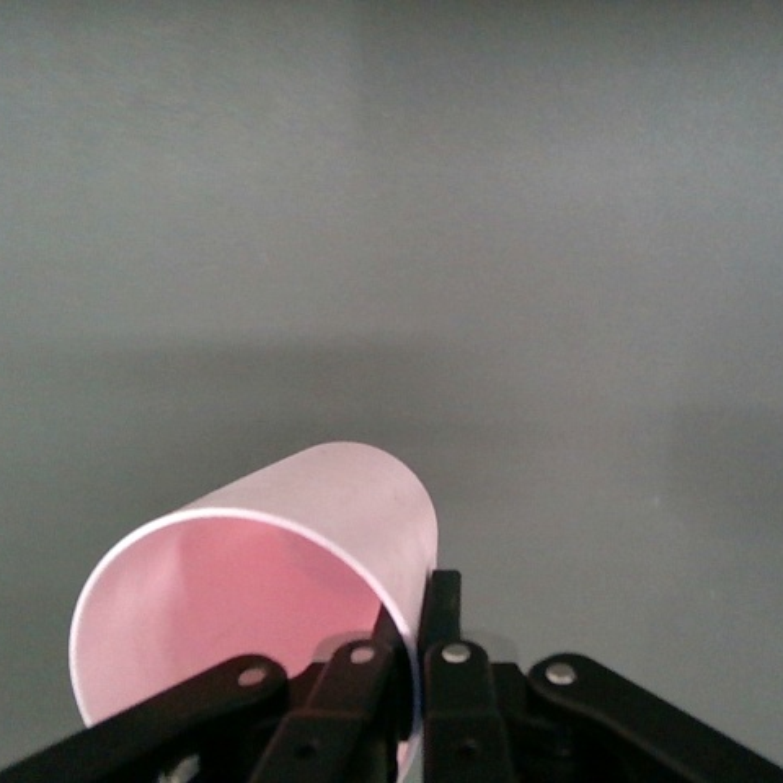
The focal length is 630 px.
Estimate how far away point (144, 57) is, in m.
0.377
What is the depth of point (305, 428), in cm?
43.9
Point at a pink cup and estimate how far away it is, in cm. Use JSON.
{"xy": [279, 566], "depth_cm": 20.1}
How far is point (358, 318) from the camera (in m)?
0.414
